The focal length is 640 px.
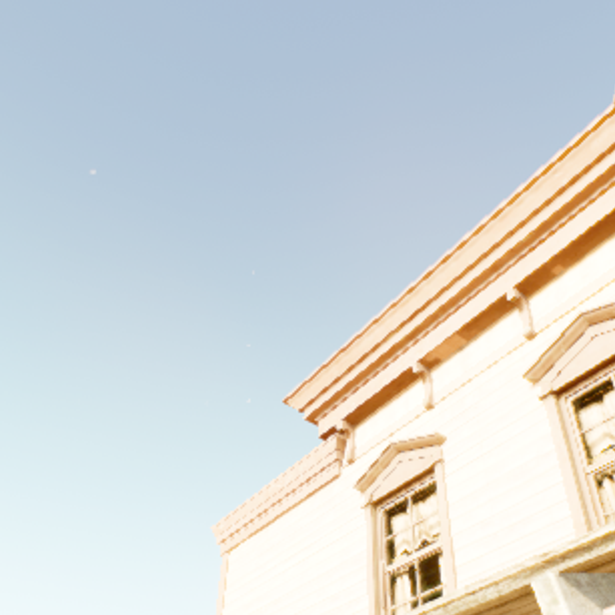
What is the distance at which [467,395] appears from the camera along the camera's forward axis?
6.56 meters

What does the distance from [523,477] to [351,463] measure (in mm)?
2784

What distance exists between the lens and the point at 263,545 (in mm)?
8679

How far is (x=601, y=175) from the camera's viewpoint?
5.96 metres

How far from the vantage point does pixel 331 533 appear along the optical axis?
24.4ft

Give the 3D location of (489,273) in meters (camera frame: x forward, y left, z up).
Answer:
(6.77, -1.92, 0.30)

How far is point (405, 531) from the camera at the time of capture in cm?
669

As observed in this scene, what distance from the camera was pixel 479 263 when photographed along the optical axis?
6.88 metres

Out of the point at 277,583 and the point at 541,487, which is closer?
the point at 541,487

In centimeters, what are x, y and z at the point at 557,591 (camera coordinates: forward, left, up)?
(215, -92, -104)

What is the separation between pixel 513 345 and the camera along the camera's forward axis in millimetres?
6305

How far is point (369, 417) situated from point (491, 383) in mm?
2021

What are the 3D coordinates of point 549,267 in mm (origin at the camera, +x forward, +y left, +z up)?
(6272, -2368, 342)

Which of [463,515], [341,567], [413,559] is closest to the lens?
[463,515]

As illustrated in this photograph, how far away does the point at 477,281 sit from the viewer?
6850 mm

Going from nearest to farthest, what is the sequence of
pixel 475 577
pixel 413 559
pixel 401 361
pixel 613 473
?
pixel 613 473 → pixel 475 577 → pixel 413 559 → pixel 401 361

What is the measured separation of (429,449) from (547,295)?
196cm

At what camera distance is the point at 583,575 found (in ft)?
7.56

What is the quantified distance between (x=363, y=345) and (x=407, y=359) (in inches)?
27.3

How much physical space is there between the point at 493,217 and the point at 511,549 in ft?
11.0

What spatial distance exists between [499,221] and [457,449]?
7.74 feet

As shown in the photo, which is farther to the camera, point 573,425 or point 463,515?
point 463,515

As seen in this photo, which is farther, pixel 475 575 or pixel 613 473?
pixel 475 575
